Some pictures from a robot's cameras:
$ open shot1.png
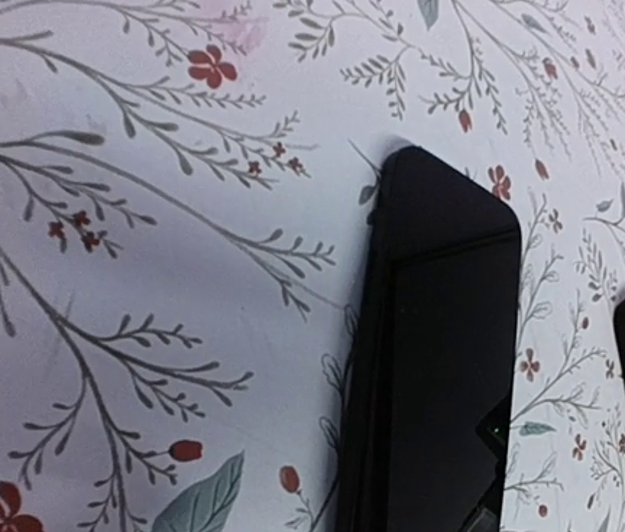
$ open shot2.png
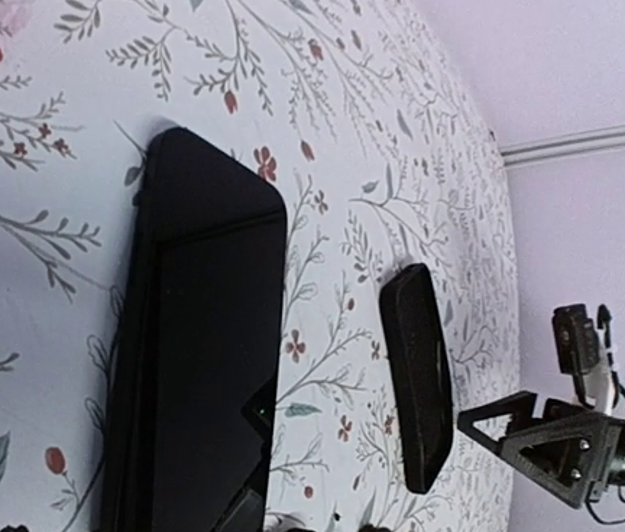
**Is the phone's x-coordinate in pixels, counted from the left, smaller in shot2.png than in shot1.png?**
yes

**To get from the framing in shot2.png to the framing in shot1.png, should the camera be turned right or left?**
left

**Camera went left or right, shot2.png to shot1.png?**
left

